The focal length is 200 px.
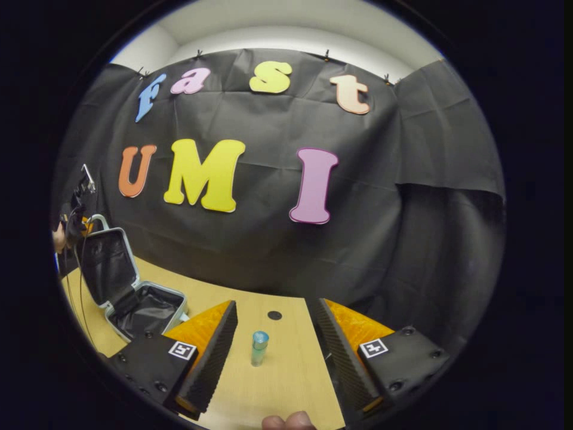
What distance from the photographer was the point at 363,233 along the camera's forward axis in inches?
30.45

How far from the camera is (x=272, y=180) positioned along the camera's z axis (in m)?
0.73

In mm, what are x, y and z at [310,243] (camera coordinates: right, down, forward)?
(95, 128, 768)

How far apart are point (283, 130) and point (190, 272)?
2.610ft

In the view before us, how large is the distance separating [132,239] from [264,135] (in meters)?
0.85

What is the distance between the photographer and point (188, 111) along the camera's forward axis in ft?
2.12

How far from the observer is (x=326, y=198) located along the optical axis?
742 mm

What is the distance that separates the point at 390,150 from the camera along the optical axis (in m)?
0.75

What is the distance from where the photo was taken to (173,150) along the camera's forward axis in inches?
26.94

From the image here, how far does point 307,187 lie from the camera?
729 millimetres

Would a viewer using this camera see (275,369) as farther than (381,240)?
No

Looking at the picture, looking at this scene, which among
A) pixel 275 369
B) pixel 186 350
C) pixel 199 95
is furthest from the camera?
pixel 199 95

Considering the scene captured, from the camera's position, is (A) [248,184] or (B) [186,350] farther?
(A) [248,184]

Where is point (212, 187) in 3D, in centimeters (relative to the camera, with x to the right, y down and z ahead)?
(-28.9, -13.0, 72.9)

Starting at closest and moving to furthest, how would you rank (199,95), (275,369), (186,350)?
(186,350) → (275,369) → (199,95)

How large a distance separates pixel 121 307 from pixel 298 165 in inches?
32.68

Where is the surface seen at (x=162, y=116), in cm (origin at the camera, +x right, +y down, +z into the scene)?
(-55.9, -54.0, 66.6)

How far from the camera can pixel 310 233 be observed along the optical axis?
761 millimetres

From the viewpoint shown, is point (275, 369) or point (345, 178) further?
point (345, 178)

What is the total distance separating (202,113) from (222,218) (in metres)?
0.52

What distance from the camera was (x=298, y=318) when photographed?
63.4 centimetres

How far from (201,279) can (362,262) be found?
722 mm

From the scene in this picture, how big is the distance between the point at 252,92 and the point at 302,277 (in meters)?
0.93
